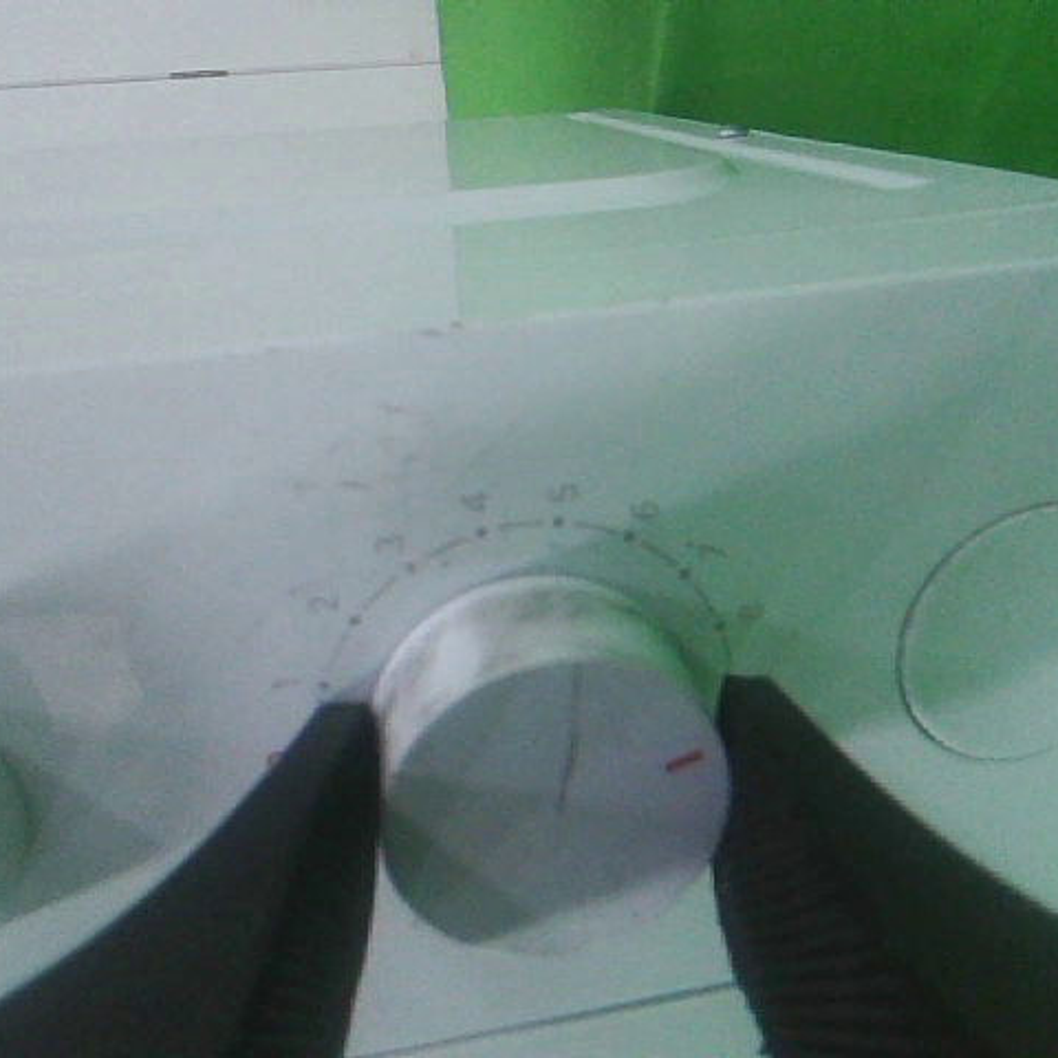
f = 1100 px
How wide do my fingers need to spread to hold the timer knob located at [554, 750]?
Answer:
I'd say 3.3 centimeters.
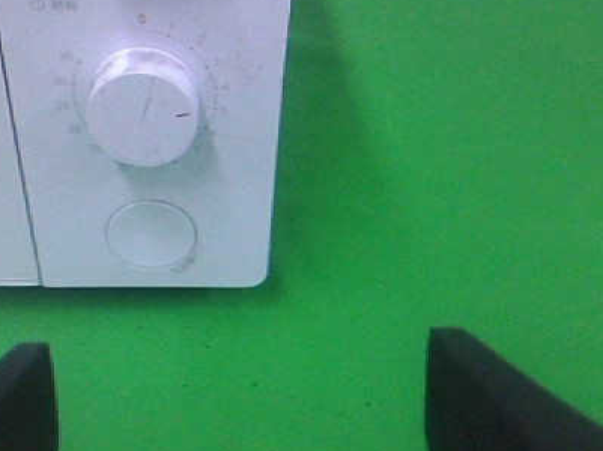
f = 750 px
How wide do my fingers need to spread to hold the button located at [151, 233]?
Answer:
I'd say 3.5 centimeters.
